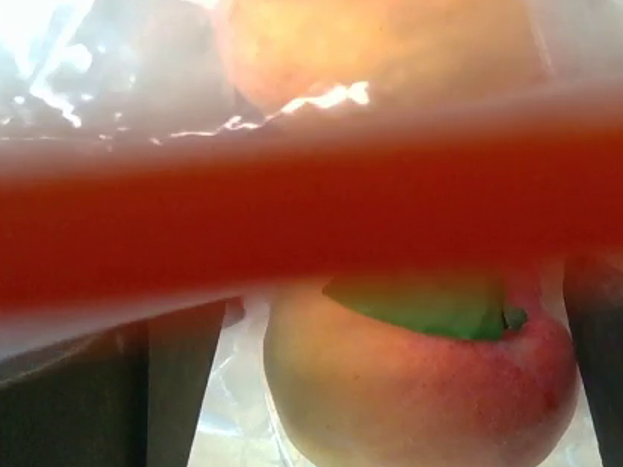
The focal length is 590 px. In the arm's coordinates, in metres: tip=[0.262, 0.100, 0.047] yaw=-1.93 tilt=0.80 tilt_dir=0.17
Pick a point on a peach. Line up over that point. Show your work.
Peach: pixel (419, 412)
Spot straight below the gripper: (393, 265)
Error right in the image: about 0.022 m
Error up in the image: about -0.018 m
Image right, in the arm's axes = (cos(yaw), sin(yaw)) = (cos(-1.93), sin(-1.93)) = (-0.352, -0.936)
Image up, in the arm's axes = (-sin(yaw), cos(yaw)) = (0.936, -0.352)
Move = error right * image right + error up * image up = 0.022 * (-0.352, -0.936) + (-0.018) * (0.936, -0.352) = (-0.025, -0.014) m
Goal = tip + move = (0.262, 0.100) + (-0.025, -0.014) = (0.237, 0.086) m
Distance to move = sqrt((-0.025)^2 + (-0.014)^2) = 0.029 m
Lined up to begin with (within 0.02 m)? 0.029 >= 0.02, so no
